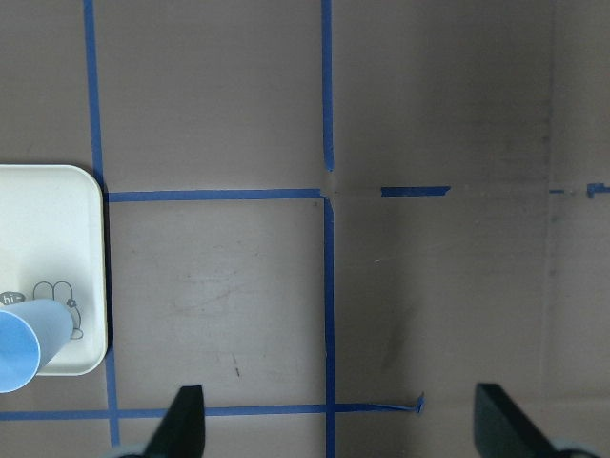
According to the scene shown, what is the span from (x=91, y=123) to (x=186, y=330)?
239mm

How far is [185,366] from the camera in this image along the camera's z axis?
1.587 ft

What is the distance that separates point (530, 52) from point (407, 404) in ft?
1.317

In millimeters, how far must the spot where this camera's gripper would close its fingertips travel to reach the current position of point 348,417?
368

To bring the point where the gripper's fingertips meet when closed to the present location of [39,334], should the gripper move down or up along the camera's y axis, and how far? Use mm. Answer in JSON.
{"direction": "down", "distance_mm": 37}

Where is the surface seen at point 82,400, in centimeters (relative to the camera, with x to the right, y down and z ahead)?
(-25.0, 18.9, 48.5)

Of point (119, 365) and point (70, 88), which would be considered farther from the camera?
point (119, 365)

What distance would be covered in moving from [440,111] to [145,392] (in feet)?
1.448

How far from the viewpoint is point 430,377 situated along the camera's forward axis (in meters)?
0.492

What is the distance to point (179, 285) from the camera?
1.558ft

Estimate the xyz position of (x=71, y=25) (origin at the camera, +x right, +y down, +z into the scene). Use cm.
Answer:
(-24.0, -20.6, 44.5)

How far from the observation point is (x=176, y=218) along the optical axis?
1.534 feet

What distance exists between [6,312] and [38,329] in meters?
0.031

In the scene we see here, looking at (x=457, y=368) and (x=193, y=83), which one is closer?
(x=193, y=83)

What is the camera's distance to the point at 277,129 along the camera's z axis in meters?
0.461

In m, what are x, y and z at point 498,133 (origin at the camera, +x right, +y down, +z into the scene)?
(0.200, -0.101, 0.467)

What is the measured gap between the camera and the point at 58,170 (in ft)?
1.494

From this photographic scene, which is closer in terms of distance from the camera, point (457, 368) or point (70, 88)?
point (70, 88)

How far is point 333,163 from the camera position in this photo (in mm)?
466

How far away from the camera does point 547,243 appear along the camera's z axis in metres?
0.480

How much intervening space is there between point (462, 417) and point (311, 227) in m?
0.276

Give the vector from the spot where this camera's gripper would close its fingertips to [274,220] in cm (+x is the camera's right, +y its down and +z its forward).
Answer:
(-4.8, -6.7, 31.0)

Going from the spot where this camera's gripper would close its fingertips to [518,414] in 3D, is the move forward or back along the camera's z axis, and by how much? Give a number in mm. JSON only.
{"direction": "back", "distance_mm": 37}

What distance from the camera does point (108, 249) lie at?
0.469 m

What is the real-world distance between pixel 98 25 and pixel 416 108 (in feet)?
1.102
